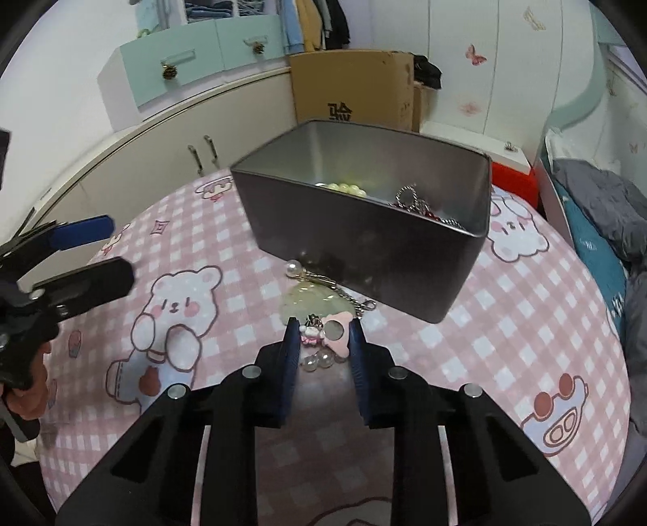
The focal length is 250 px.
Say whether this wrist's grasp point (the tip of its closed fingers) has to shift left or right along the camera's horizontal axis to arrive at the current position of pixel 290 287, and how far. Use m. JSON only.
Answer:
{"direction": "left", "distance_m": 0.021}

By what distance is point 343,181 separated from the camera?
0.213 metres

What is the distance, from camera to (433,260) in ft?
0.327

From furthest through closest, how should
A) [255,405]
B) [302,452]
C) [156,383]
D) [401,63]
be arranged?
[401,63]
[156,383]
[302,452]
[255,405]

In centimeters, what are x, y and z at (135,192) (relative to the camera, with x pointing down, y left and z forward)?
(-19.9, 52.0, 53.1)

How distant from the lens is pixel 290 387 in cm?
8.3

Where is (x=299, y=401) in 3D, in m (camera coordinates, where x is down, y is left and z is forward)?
(0.069, 0.012, 0.111)

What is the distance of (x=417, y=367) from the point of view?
0.380ft

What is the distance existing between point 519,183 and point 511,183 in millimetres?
42

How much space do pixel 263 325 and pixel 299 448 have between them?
0.240 ft

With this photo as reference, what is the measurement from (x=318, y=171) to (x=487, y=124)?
1495mm

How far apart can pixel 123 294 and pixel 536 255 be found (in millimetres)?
267

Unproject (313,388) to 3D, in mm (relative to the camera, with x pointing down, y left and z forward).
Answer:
(63, 5, 115)

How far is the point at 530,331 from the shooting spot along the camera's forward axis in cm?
11.3

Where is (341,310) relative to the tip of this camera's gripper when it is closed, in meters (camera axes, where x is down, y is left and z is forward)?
(-0.010, -0.010, 0.011)

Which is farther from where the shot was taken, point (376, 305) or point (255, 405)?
point (376, 305)

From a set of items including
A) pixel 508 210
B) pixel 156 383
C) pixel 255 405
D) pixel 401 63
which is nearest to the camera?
pixel 255 405

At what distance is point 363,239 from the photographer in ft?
0.379

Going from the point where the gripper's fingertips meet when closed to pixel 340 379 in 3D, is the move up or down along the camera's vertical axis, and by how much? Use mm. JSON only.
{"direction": "down", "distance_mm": 22}

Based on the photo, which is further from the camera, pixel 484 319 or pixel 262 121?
pixel 262 121

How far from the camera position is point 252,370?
0.259ft

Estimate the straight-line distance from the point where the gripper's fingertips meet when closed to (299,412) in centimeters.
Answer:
4.4

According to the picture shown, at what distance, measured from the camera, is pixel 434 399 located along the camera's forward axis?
68 millimetres

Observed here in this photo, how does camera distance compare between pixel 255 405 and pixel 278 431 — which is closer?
pixel 255 405

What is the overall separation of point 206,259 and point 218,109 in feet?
2.409

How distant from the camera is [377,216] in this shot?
10.1 centimetres

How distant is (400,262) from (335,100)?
3.132ft
